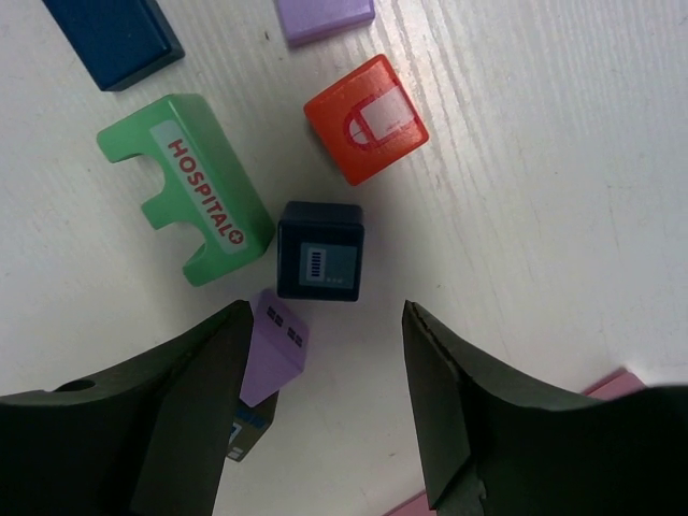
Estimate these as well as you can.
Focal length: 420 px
<question>Where's the green block seen at (209, 192) relative to the claw, left or right? Format: JSON</question>
<answer>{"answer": "left"}</answer>
<question>is the gripper right of the blue block seen at (123, 40)
Format: JSON</question>
<answer>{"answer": true}</answer>
<question>How far must the end effector move forward until its tips are level with the green block seen at (209, 192) (inches)? Roughly is fine. Format: JSON</question>
<answer>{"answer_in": 1}</answer>
<question>Give the depth of the dark blue cube seen at (320, 235) relative to the camera. Measure in inches. Roughly is fine. Format: JSON</question>
<answer>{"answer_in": 6}</answer>
